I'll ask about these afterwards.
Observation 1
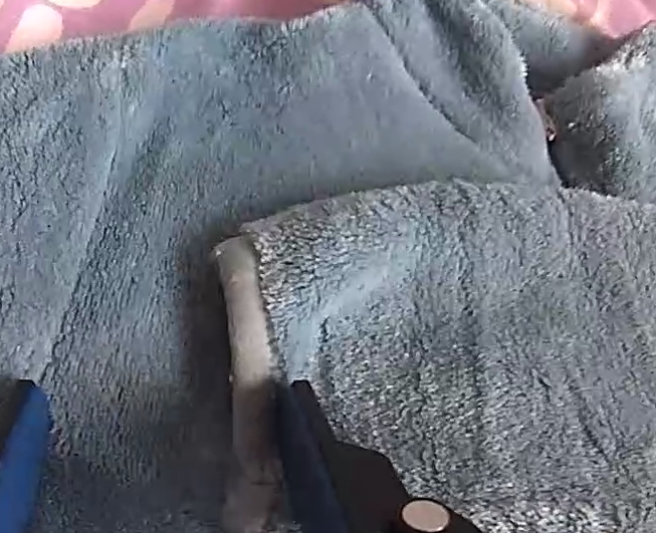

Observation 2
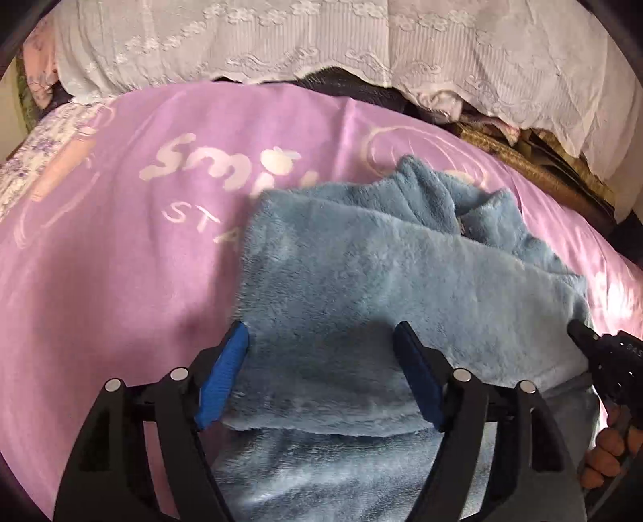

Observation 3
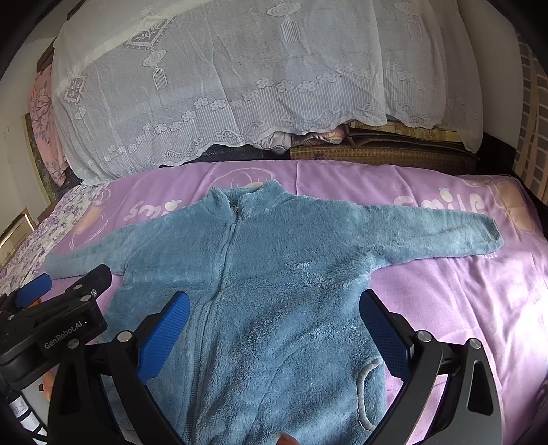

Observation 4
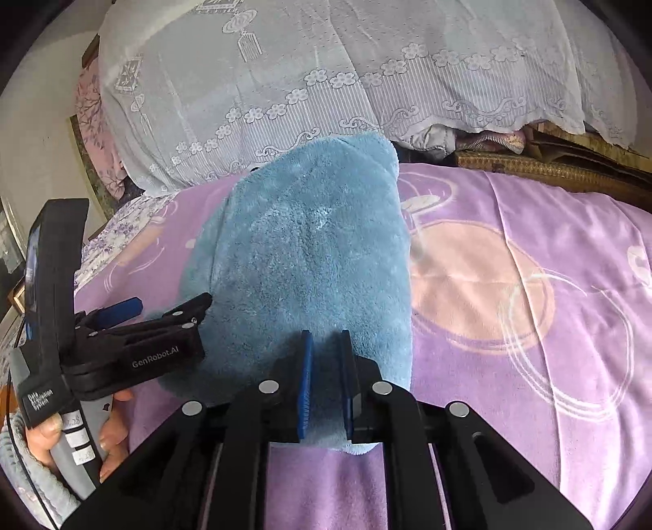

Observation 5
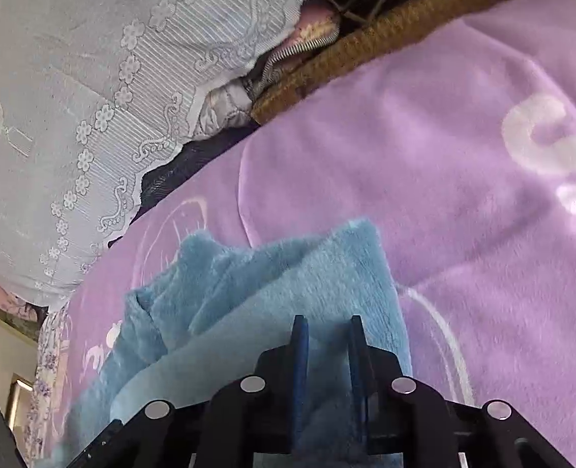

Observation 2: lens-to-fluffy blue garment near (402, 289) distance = 12.2 cm
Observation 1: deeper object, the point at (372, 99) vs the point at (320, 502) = The point at (372, 99)
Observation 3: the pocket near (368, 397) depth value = 12.8 cm
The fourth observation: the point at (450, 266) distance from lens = 20.7 cm
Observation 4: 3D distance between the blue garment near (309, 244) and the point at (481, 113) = 44.6 cm
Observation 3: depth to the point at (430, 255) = 24.0 cm
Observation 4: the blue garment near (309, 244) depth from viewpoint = 14.4 cm
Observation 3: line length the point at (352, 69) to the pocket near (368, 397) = 66.6 cm
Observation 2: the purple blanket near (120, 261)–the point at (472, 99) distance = 54.7 cm
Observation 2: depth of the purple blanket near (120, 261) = 12.4 cm
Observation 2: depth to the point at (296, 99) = 29.0 cm
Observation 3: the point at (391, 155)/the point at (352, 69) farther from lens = The point at (391, 155)
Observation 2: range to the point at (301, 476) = 7.1 cm
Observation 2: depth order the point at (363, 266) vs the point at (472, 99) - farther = The point at (472, 99)
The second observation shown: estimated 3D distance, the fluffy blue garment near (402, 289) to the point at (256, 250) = 8.2 cm
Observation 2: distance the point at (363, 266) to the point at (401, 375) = 5.8 cm
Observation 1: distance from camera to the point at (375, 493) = 8.5 cm
